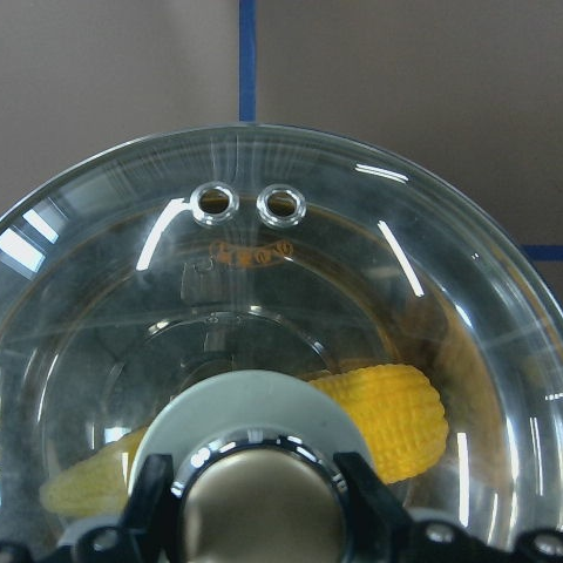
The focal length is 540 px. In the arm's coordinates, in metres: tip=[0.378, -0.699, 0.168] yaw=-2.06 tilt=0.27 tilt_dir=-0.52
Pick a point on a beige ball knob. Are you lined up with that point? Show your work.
Beige ball knob: at (256, 499)
Where the gripper would land: (252, 481)
Gap right in the image ≈ -0.001 m
Gap up in the image ≈ 0.003 m
Image right, in the arm's axes = (cos(yaw), sin(yaw)) = (cos(-2.06), sin(-2.06)) = (-0.470, -0.883)
Image up, in the arm's axes = (-sin(yaw), cos(yaw)) = (0.883, -0.470)
Move = gap right × image right + gap up × image up = -0.001 × (-0.470, -0.883) + 0.003 × (0.883, -0.470) = (0.003, -0.001) m
Target = tip + move = (0.378, -0.699) + (0.003, -0.001) = (0.381, -0.700) m
Distance to move = √(0.003² + (-0.001)²) = 0.003 m
Lined up (within 0.02 m)? 0.003 < 0.02, so yes
